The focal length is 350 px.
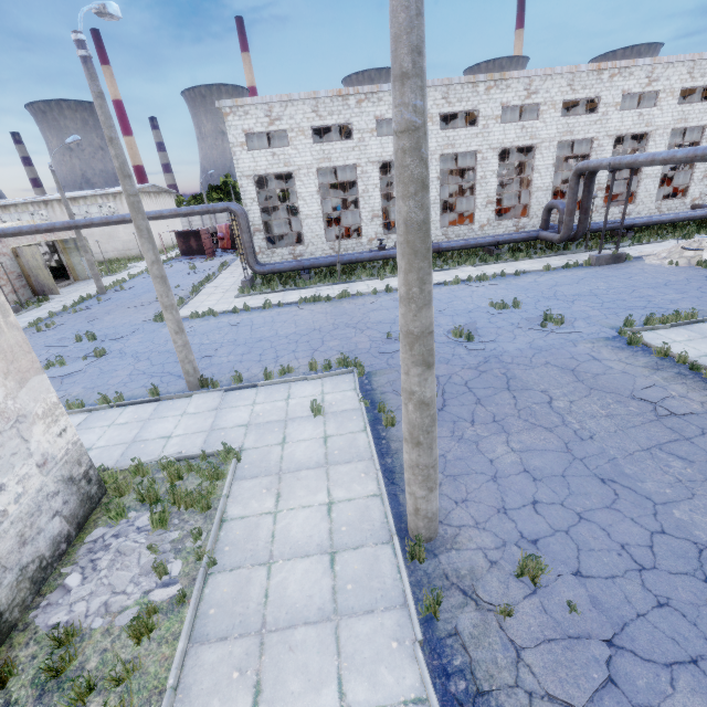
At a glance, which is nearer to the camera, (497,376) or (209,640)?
(209,640)

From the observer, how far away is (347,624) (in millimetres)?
4758

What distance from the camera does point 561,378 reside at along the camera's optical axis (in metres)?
9.70

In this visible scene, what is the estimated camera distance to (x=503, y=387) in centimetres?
961

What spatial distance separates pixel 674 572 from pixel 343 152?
1062 inches

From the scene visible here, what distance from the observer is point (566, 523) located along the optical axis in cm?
577

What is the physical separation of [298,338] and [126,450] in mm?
7268

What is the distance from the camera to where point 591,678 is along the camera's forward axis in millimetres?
3939

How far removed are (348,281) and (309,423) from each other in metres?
14.6

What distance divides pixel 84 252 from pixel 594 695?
33.1 m

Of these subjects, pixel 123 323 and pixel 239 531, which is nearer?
pixel 239 531

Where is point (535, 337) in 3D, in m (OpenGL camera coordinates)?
(6.29, 0.55, -12.23)

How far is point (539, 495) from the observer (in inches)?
249

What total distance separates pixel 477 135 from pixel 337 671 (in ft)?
99.3

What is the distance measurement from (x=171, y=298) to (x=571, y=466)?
10.7m

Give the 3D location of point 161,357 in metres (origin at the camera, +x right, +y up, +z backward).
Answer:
(-7.69, -0.16, -14.18)

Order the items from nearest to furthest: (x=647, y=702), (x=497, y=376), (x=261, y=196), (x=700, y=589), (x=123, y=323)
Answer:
(x=647, y=702) < (x=700, y=589) < (x=497, y=376) < (x=123, y=323) < (x=261, y=196)

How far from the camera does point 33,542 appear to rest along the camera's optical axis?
5668 mm

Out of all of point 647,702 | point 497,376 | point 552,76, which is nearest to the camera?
point 647,702

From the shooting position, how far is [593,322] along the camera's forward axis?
42.3 feet

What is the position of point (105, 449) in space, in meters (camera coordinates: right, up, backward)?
(-6.28, -2.42, -8.95)

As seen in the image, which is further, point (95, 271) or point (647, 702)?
point (95, 271)

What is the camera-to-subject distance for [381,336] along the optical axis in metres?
13.8
